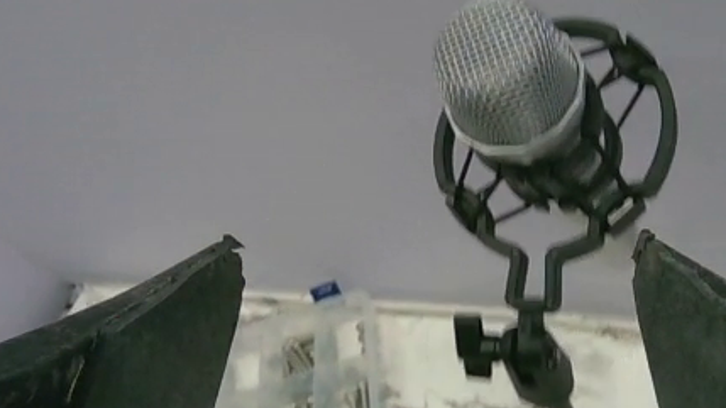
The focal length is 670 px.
To remove the part of the stand at (532, 356) from the shot by discarding one half, left or right, which half goes?
Right
Turning the camera which way, right or left, would fail to move the silver microphone at (510, 71) toward the centre of the frame?
Left
If the gripper is at the image centre, which way, right or left, must it move in the image to reach the silver microphone at (510, 71)?
Right
Which side should I shove the stand at (532, 356) from, right or left, so it slides out of the frame across the closer side edge?
Left
